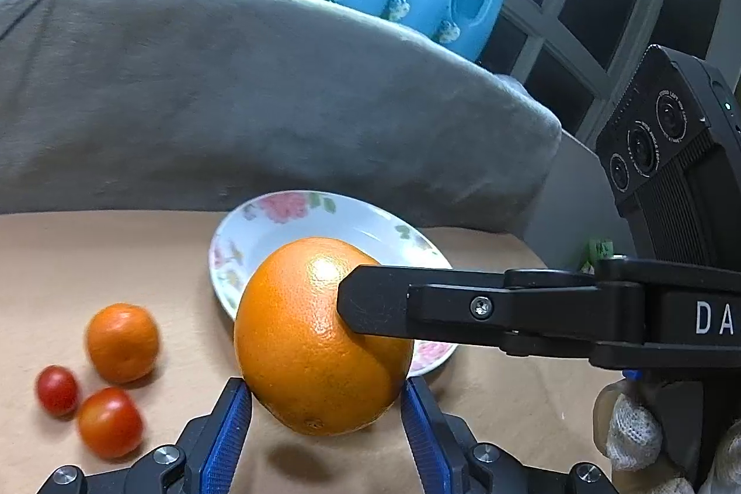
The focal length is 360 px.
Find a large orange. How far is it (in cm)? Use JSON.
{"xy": [325, 379], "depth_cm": 9.9}
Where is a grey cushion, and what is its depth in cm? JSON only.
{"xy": [153, 89], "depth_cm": 20.0}
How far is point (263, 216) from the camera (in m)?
0.266
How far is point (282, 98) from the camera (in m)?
0.240
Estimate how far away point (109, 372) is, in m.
0.151
